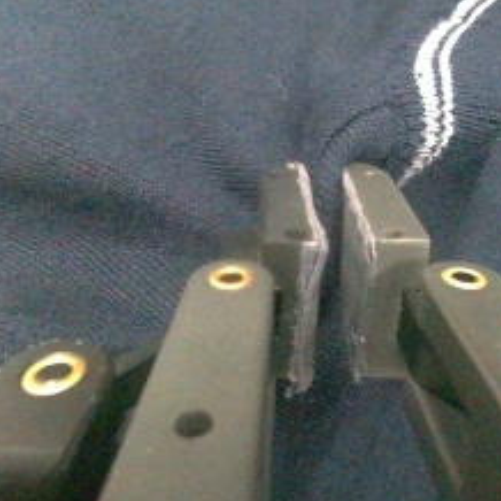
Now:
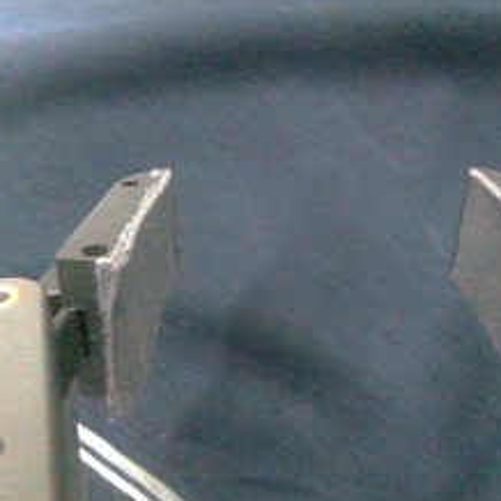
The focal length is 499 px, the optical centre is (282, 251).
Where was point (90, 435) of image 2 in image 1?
hidden
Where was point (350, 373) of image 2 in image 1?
hidden
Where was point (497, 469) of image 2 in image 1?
out of view
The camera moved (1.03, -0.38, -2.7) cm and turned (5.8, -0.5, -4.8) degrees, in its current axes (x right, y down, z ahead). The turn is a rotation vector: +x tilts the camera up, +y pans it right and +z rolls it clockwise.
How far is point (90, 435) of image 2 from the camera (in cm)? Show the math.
Match in image 1: hidden, so can't triangulate
Estimated depth: about 15.2 cm
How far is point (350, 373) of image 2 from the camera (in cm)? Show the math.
Match in image 1: hidden, so can't triangulate
Estimated depth: about 17.0 cm
